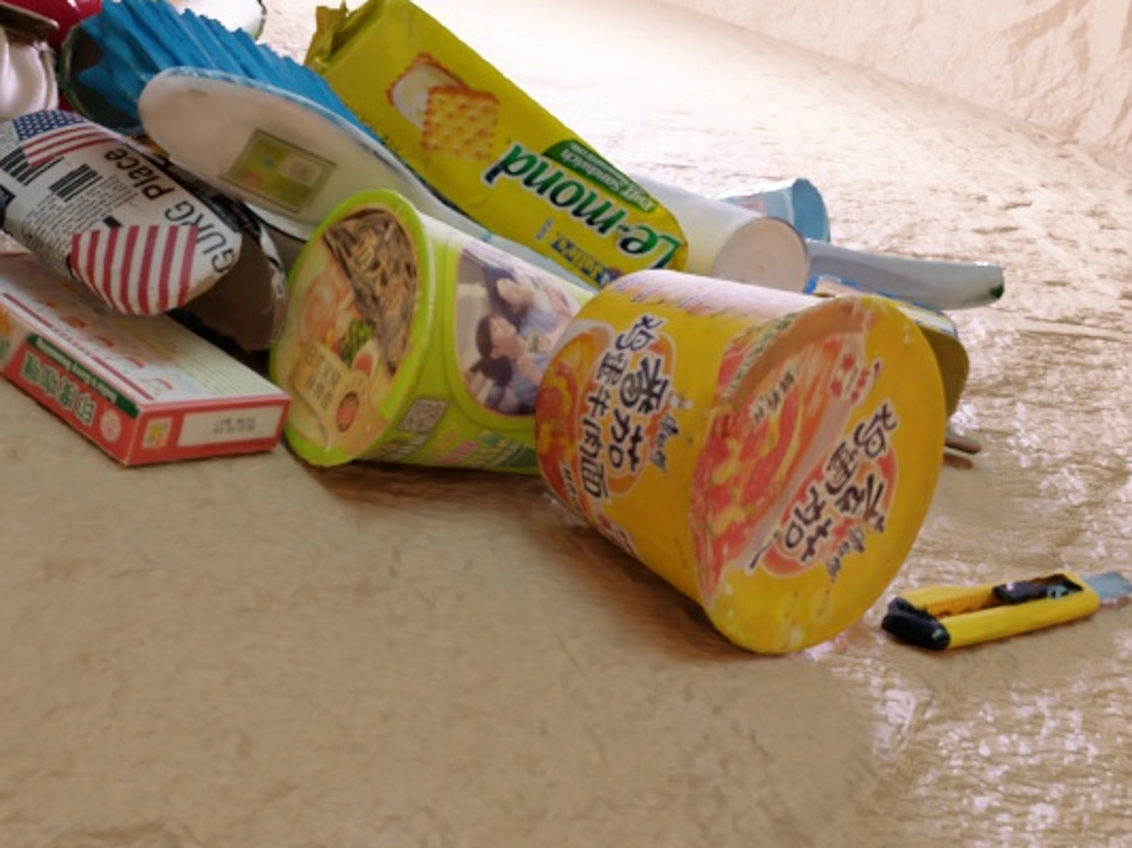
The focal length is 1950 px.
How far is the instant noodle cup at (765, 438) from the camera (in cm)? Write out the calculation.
Opposite edges: (535, 456), (944, 456)
Real size ≈ 16.0 cm
Size in pixels = 944 - 535 = 409 px
Depth = focal length * real size / size in pixels = 1950 * 16.0 / 409 = 76.3 cm
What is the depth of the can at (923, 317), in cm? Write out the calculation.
Opposite edges: (811, 276), (957, 406)
Real size ≈ 11.1 cm
Size in pixels = sqrt((957 - 811)^2 + (406 - 276)^2) = 195 px
Depth = focal length * real size / size in pixels = 1950 * 11.1 / 195 = 111.0 cm
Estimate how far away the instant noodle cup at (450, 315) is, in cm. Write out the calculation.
Opposite edges: (287, 295), (592, 295)
Real size ≈ 12.6 cm
Size in pixels = 592 - 287 = 305 px
Depth = focal length * real size / size in pixels = 1950 * 12.6 / 305 = 80.6 cm
